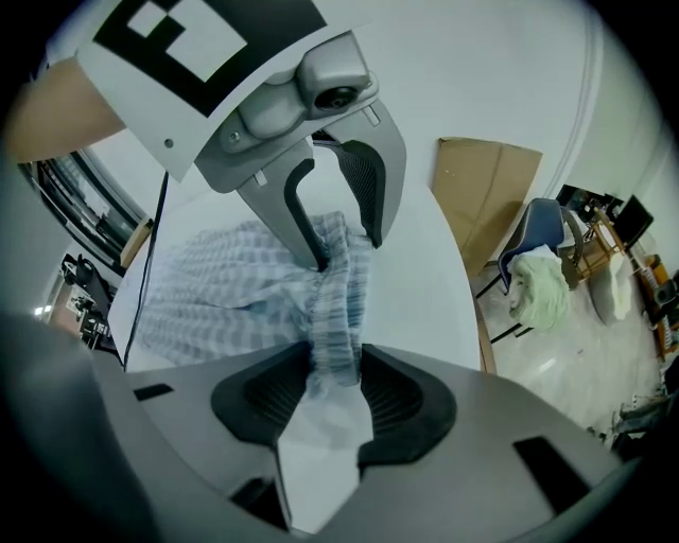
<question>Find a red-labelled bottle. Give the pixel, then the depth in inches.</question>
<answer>Not visible</answer>
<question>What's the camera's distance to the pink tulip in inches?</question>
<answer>No pink tulip in this image</answer>
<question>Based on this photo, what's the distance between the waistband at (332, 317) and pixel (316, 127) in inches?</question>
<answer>Approx. 4.2 inches</answer>
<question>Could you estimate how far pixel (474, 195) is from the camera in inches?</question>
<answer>Approx. 21.5 inches</answer>
